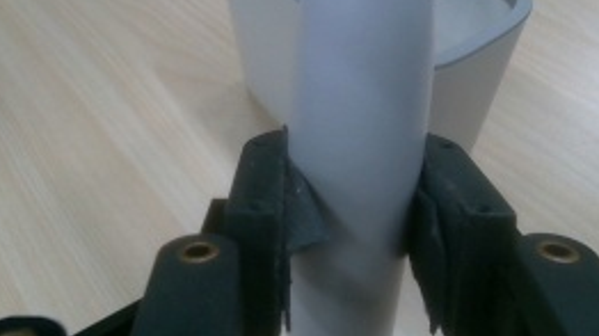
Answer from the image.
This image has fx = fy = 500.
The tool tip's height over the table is 0.14 m.
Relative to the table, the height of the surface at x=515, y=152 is 0.00 m.
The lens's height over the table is 0.23 m.
